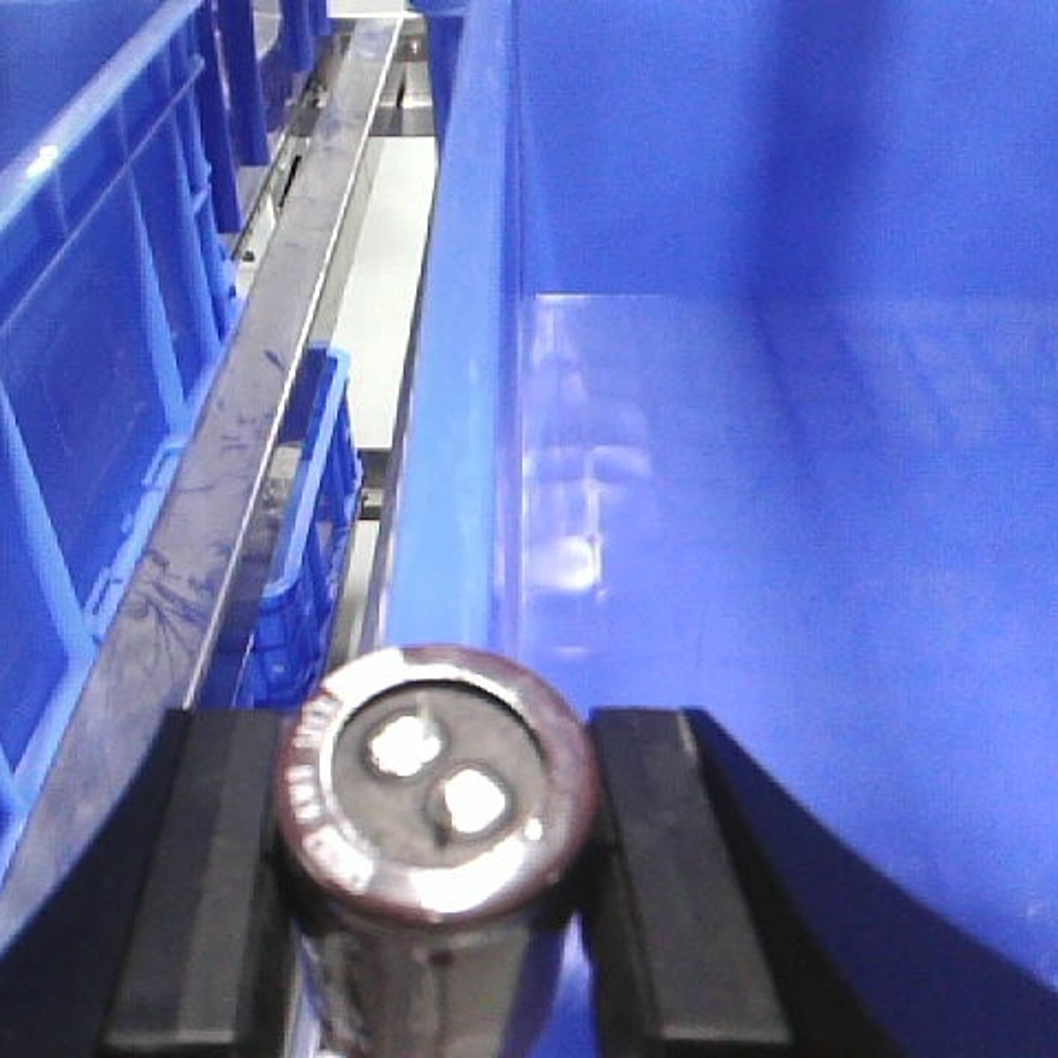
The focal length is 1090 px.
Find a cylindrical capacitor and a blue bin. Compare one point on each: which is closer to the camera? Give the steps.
Cylindrical capacitor: at (437, 772), depth ≈ 9.5 cm
Blue bin: at (774, 441), depth ≈ 46.4 cm
Comparison: 9.5 < 46.4
Answer: cylindrical capacitor
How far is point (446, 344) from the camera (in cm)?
23.4
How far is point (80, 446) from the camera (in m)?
0.383
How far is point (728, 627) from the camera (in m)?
0.387
